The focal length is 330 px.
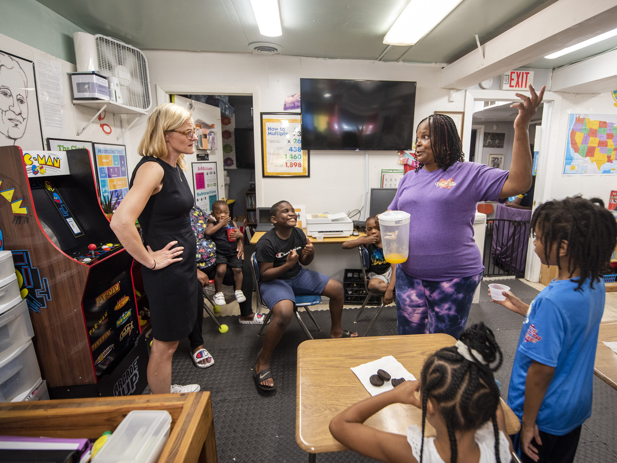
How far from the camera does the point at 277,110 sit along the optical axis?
3.58 meters

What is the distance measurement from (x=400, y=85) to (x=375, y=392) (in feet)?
10.8

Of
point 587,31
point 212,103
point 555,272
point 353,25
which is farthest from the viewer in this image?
point 212,103

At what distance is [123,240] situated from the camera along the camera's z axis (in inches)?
56.9

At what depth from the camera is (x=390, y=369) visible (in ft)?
4.02

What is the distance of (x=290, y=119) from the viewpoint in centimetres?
360

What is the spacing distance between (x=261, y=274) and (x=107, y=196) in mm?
1643

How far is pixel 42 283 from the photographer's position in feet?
5.26

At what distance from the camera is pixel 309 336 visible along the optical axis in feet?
8.57

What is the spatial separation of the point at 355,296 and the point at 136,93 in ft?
9.69

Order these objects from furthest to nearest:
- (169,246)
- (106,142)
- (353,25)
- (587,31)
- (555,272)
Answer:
(555,272) > (106,142) > (353,25) > (587,31) > (169,246)

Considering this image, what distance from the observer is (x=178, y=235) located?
5.40 feet

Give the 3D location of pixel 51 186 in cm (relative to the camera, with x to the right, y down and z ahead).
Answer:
(-144, -25, 189)

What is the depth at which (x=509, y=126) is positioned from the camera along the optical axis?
759 centimetres

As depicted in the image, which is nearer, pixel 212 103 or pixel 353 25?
pixel 353 25

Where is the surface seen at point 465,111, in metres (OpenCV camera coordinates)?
(1.81, -1.38, 3.69)

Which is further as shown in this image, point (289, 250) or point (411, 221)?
point (289, 250)

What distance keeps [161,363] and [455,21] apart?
308 cm

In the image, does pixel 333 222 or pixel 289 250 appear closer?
pixel 289 250

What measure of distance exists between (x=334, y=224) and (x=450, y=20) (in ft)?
6.49

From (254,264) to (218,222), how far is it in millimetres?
1067

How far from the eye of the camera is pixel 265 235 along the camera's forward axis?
2.53 meters

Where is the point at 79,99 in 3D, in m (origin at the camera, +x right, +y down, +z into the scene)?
(-1.77, -1.02, 2.60)
